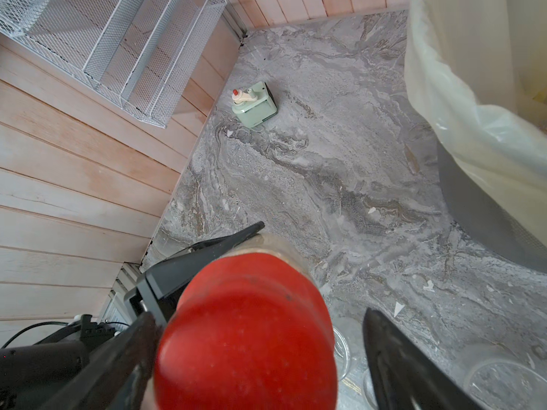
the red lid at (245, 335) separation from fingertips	0.026 m
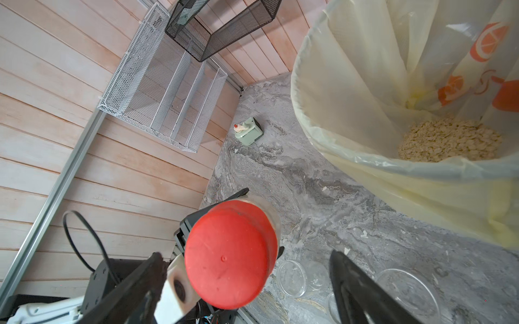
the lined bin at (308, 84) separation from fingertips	0.213 m
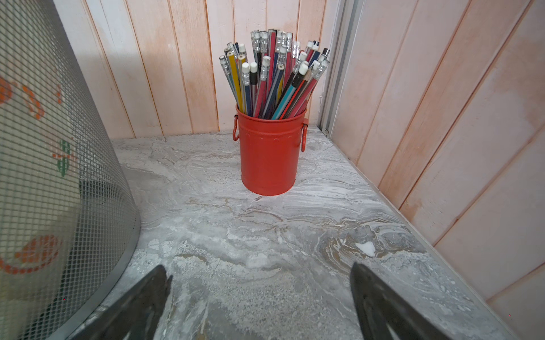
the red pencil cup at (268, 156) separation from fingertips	0.173 m
